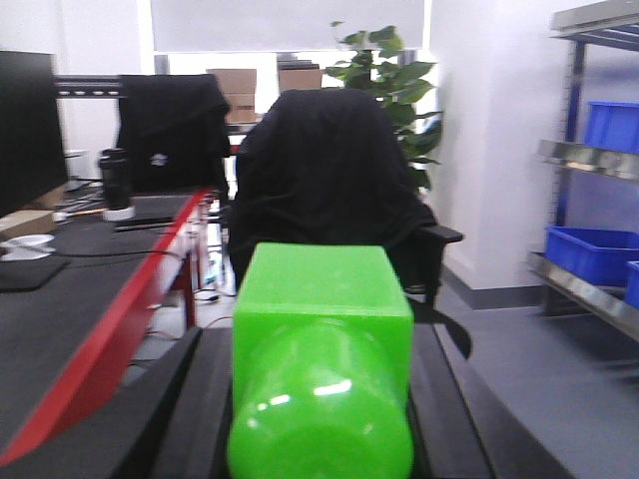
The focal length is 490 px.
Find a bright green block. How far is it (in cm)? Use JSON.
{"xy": [321, 288], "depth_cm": 9.5}
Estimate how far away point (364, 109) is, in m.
1.582
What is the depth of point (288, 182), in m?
1.574
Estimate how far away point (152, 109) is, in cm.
199.4
